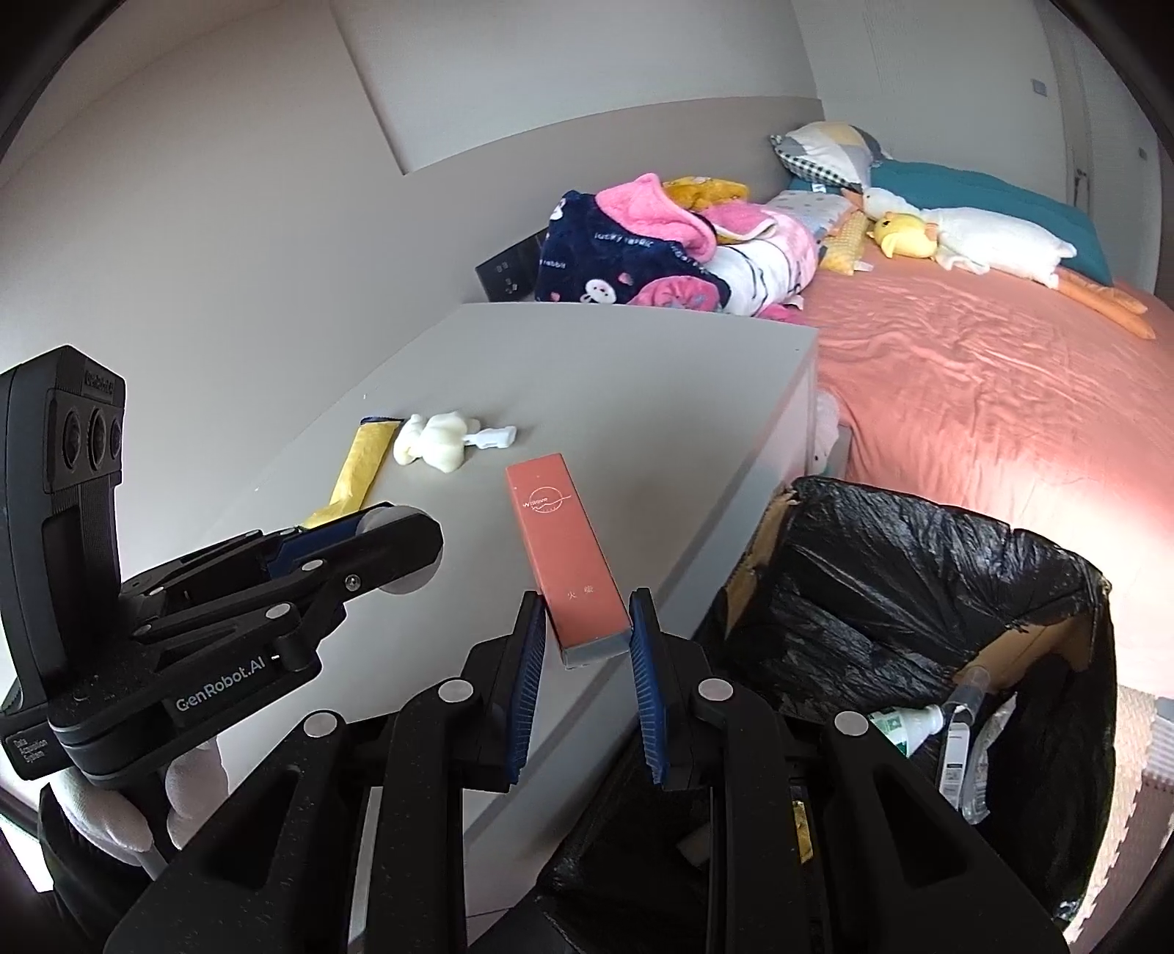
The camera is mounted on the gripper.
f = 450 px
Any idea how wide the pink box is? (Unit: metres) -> Approx. 0.019 m.
